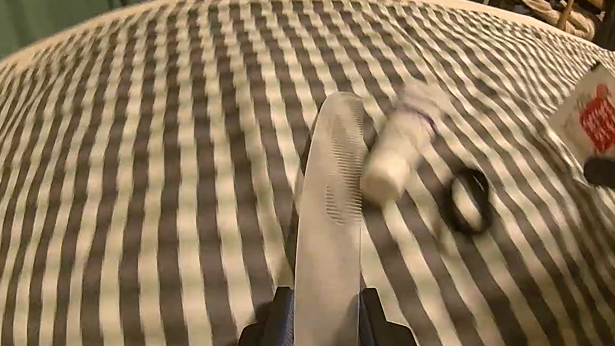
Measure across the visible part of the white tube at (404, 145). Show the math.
True span ≈ 2.4 cm
Endpoints: (380, 133), (421, 153)
Span in the image = √((421 − 380)² + (153 − 133)²) = 46 px
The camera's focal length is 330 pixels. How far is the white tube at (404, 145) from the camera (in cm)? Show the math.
Depth = focal length × true span ÷ span in the image = 330 × 2.4 ÷ 46 = 17.2 cm
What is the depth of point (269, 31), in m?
0.23
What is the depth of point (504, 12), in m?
0.36
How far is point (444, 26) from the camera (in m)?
0.27
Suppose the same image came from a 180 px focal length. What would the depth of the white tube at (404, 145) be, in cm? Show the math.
Depth = focal length × true span ÷ span in the image = 180 × 2.4 ÷ 46 = 9.4 cm
